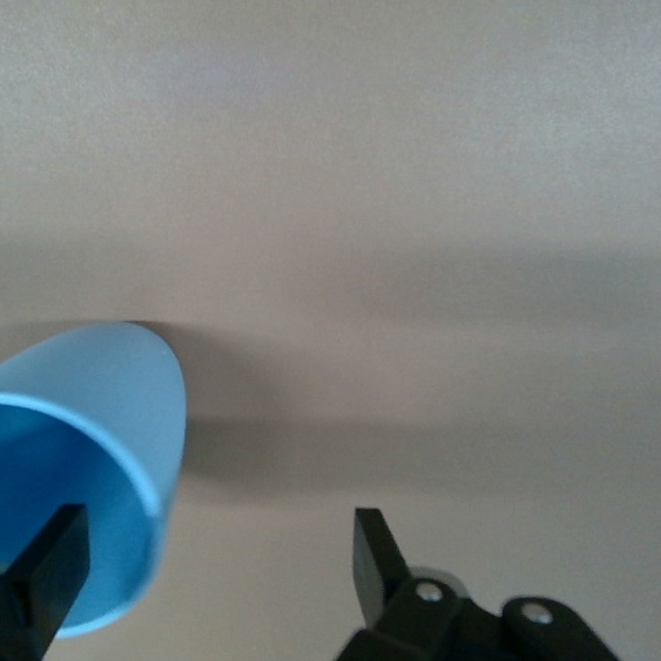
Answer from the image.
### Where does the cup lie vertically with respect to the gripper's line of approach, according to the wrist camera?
4.1 cm up.

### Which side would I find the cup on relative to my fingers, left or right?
Left.

